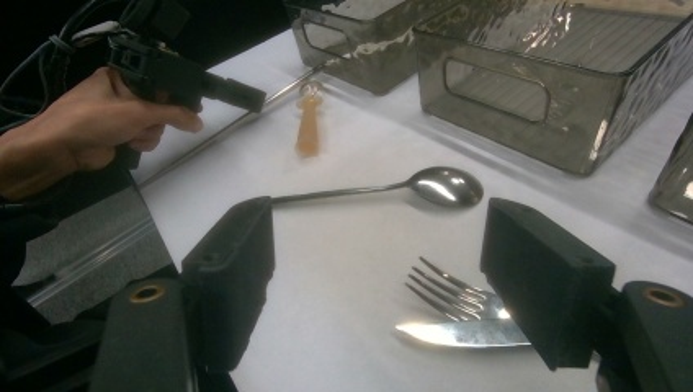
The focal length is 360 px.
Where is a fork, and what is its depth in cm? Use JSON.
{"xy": [464, 302], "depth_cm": 19.5}
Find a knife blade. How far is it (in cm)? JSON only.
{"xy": [492, 332], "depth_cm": 17.7}
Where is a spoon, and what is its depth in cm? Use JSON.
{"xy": [447, 185], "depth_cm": 25.1}
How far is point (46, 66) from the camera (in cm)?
28.0
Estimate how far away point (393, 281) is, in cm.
21.5
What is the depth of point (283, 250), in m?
0.25
